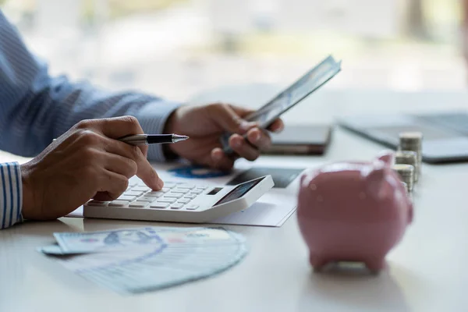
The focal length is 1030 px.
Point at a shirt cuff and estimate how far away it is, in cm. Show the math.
Location: (155, 124)
Endpoints: (153, 161), (157, 101)
Size in the image = √((157 - 153)² + (161 - 101)²) = 60 px
Physical size ≈ 7.5 cm
Depth = focal length · physical size / size in the image = 1030 · 7.5 / 60 = 128.8 cm
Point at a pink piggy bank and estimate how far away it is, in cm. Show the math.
Location: (353, 211)
Endpoints: (305, 238), (403, 186)
Size in the image = √((403 - 305)² + (238 - 186)²) = 111 px
Physical size ≈ 8.7 cm
Depth = focal length · physical size / size in the image = 1030 · 8.7 / 111 = 80.7 cm
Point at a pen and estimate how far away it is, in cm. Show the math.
Location: (150, 139)
Endpoints: (52, 140), (188, 137)
Size in the image = √((188 - 52)² + (140 - 137)²) = 136 px
Physical size ≈ 13.0 cm
Depth = focal length · physical size / size in the image = 1030 · 13.0 / 136 = 98.5 cm
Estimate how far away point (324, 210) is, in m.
0.810
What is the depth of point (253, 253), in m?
0.880
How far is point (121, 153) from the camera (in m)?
0.996
